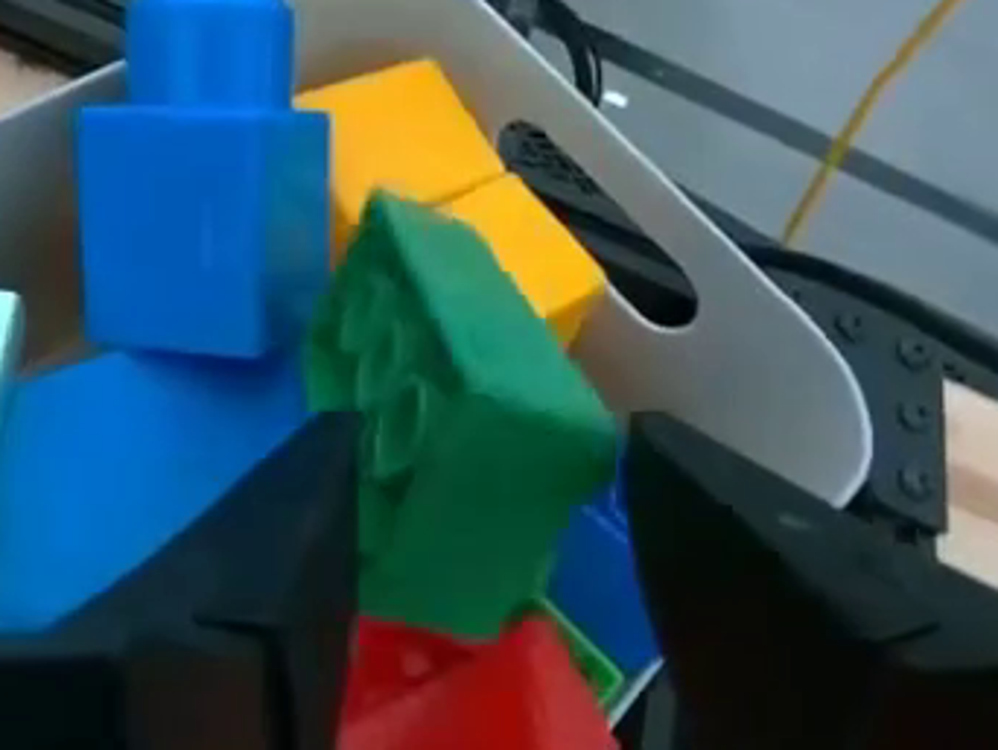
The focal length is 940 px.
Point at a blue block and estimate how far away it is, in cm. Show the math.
Pixel: (202, 161)
Edge pixels: (77, 167), (328, 167)
Apparent size = 328 − 77 = 251 px
True size ≈ 3.9 cm
Depth = focal length × true size / apparent size = 940 × 3.9 / 251 = 14.6 cm
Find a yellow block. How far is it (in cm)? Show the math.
Pixel: (558, 278)
Edge pixels: (478, 190), (588, 312)
Apparent size = √((588 − 478)² + (312 − 190)²) = 164 px
True size ≈ 3.2 cm
Depth = focal length × true size / apparent size = 940 × 3.2 / 164 = 18.3 cm
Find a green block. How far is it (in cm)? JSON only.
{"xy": [436, 351], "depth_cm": 10.8}
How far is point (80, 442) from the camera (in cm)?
14.0
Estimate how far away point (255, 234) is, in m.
0.144
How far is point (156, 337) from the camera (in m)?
0.142
